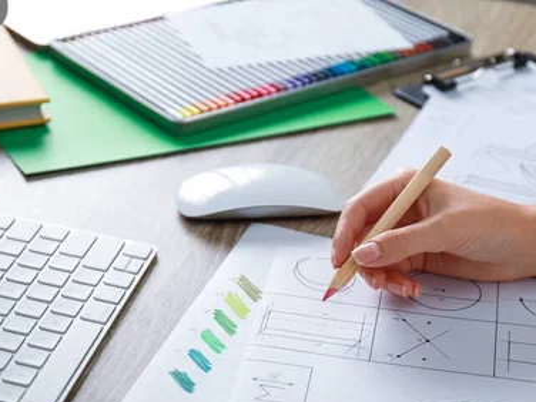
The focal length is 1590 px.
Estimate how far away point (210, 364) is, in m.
0.965
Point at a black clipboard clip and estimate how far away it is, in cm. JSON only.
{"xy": [459, 74], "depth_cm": 126.5}
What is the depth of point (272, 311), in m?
1.006
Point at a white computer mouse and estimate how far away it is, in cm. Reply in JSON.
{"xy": [258, 193], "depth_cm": 108.3}
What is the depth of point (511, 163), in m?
1.167
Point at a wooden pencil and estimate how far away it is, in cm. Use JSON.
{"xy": [392, 214], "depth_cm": 103.3}
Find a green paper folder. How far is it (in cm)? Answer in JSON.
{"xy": [137, 136], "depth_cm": 117.8}
